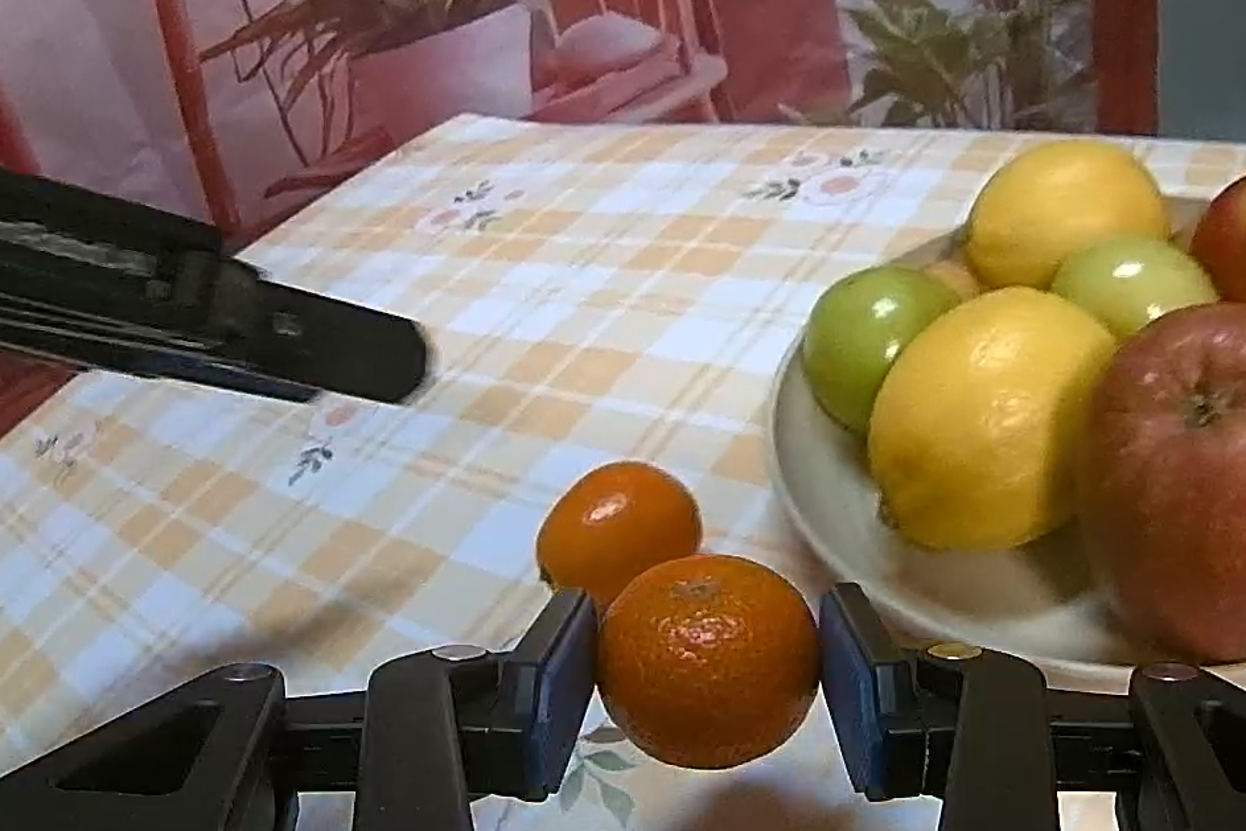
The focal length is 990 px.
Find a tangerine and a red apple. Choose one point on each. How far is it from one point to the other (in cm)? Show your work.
Tangerine: at (704, 644), depth ≈ 12.5 cm
Red apple: at (1233, 453), depth ≈ 14.1 cm
Offset in the image plane ≈ 8.7 cm
Depth offset = 14.1 - 12.5 = 1.6 cm
Straight-line distance = √(offset in the image plane² + depth offset²) = √(8.7² + 1.6²) = 8.8 cm
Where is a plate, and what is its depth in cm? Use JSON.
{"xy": [1035, 601], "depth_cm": 20.7}
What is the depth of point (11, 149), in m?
0.571
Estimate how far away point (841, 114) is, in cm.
84.7
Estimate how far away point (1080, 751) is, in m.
0.086
